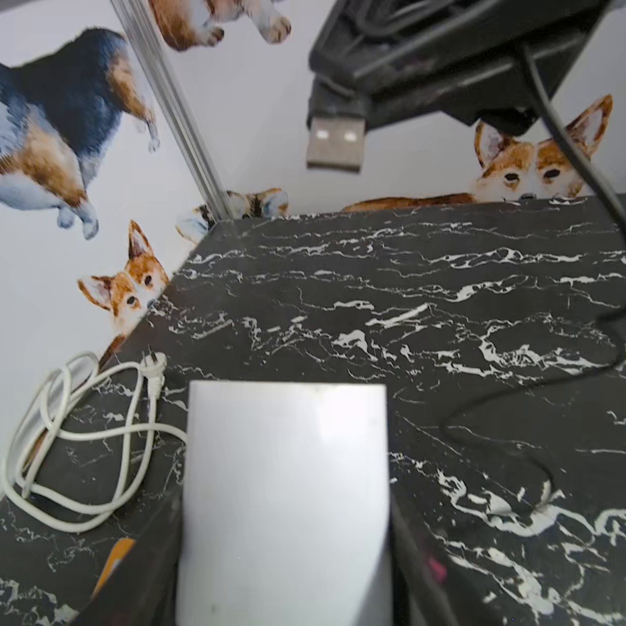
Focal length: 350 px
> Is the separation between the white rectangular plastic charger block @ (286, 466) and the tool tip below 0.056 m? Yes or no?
yes
